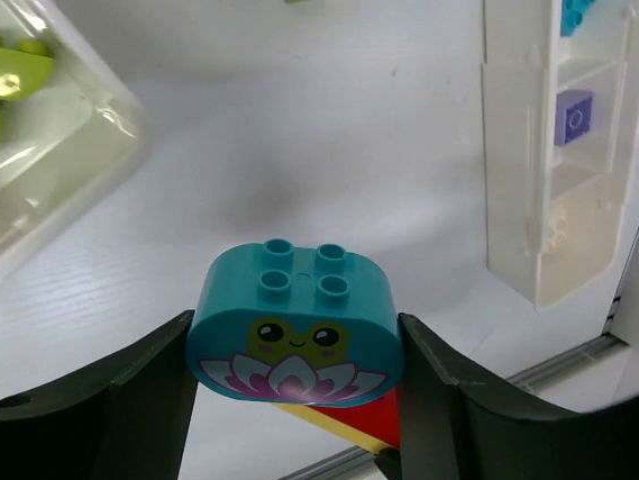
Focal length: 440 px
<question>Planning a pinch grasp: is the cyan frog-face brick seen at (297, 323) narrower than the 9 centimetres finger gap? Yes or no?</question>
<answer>Yes</answer>
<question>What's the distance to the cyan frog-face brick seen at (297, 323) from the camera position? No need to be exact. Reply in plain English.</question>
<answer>The scene depth at the cyan frog-face brick seen at (297, 323) is 11 centimetres.</answer>
